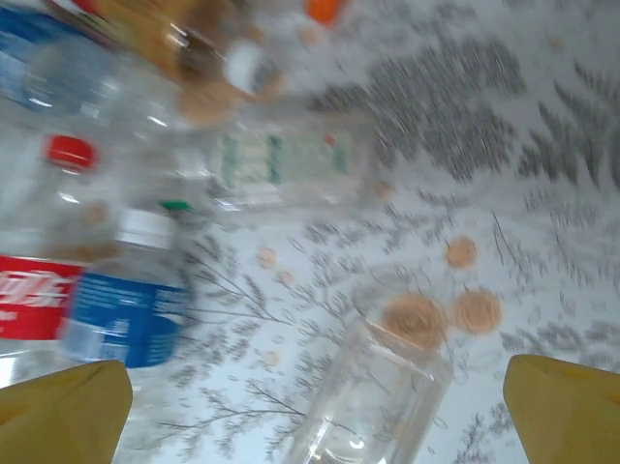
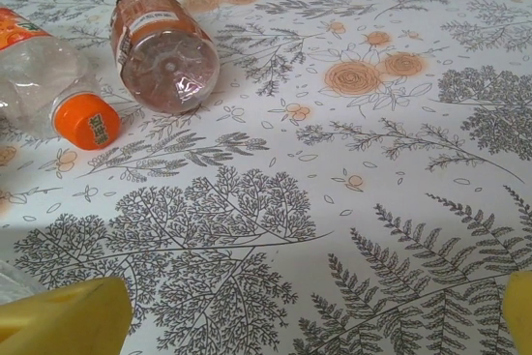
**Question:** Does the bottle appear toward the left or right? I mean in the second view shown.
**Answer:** Left

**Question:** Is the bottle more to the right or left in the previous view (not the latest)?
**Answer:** Left

